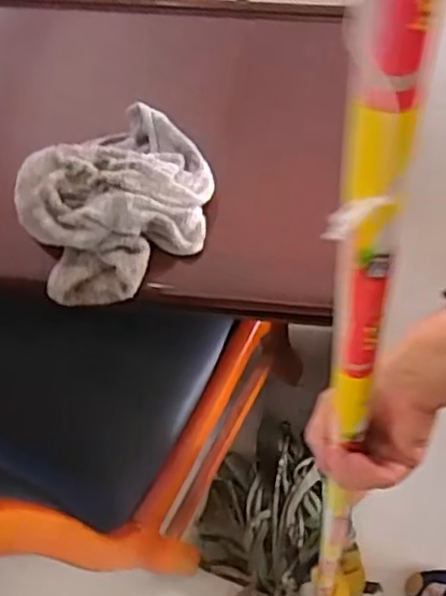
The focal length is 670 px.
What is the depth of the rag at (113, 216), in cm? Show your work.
Opposite edges: (36, 241), (204, 157)
Real size ≈ 18.6 cm
Size in pixels = √((204 - 36)² + (241 - 157)²) = 188 px
Depth = focal length · real size / size in pixels = 670 · 18.6 / 188 = 66.3 cm
